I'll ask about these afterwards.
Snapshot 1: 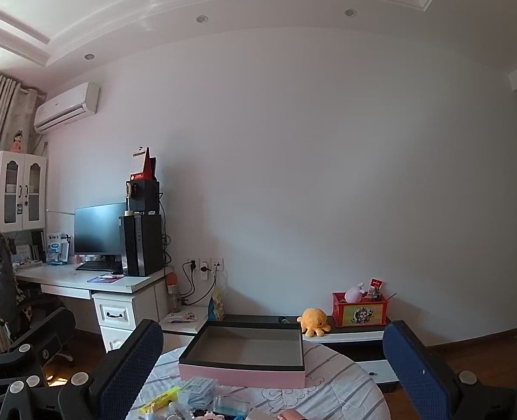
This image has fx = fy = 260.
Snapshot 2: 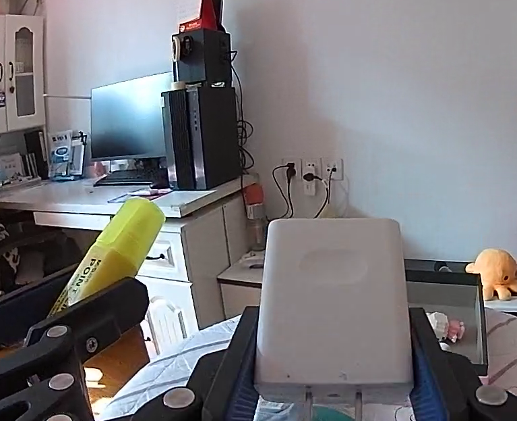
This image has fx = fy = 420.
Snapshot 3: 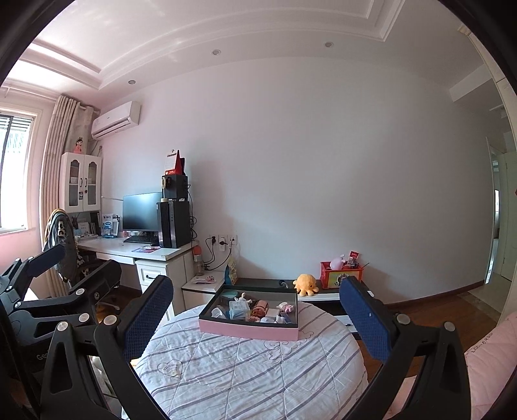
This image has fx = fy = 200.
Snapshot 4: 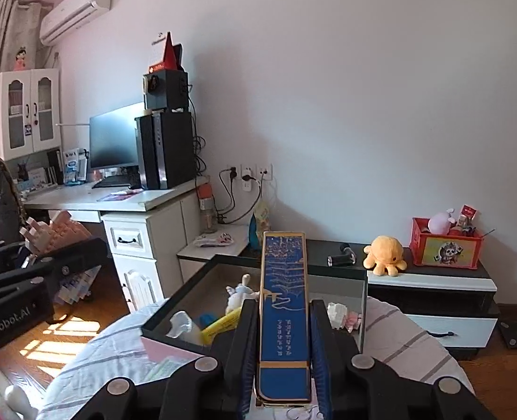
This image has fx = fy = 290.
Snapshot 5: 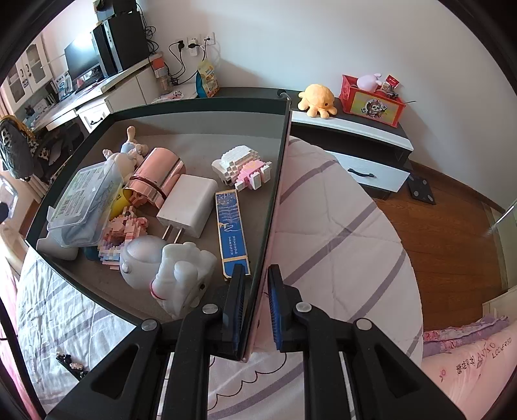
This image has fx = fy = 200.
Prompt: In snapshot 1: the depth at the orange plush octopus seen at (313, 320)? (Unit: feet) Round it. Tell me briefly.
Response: 4 ft.

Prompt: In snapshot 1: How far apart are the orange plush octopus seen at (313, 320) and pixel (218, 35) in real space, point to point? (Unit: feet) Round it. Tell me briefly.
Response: Just about 7 ft.

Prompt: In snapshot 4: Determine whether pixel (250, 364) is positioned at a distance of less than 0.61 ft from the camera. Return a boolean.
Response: true

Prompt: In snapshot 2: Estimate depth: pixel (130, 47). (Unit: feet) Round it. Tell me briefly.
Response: Approximately 6 ft.

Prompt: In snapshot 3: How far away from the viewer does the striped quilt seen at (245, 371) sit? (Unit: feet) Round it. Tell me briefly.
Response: Its depth is about 1 ft.

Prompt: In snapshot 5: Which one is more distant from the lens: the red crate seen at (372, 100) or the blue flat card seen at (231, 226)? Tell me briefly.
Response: The more distant is the red crate.

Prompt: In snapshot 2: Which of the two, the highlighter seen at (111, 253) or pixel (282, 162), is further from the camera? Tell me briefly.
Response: Pixel (282, 162) is deeper.

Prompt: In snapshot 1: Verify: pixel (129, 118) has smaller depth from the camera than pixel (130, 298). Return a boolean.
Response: false

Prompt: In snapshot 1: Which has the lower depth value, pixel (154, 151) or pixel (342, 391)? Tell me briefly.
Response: That would be pixel (342, 391).

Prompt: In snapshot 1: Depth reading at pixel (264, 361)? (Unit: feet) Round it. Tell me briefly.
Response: Its depth is about 2 ft.

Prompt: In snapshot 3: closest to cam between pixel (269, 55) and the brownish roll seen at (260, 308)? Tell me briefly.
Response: The brownish roll seen at (260, 308) sits closer.

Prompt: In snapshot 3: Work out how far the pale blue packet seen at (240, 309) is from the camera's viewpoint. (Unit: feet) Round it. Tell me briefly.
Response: Somewhere near 2 ft.

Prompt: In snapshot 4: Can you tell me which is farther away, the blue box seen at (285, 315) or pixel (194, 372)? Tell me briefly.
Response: It's the blue box seen at (285, 315).

